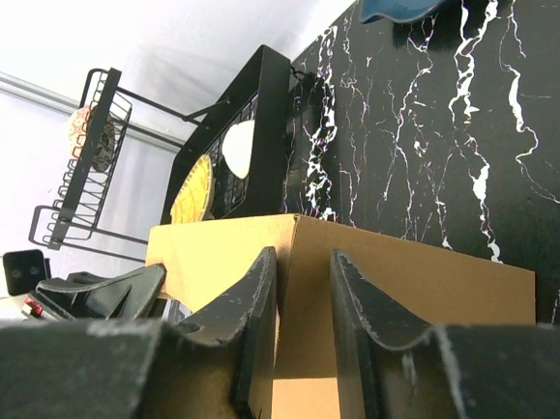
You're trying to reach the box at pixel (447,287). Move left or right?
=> right
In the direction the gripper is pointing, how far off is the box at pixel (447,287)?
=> ~0.9 centimeters
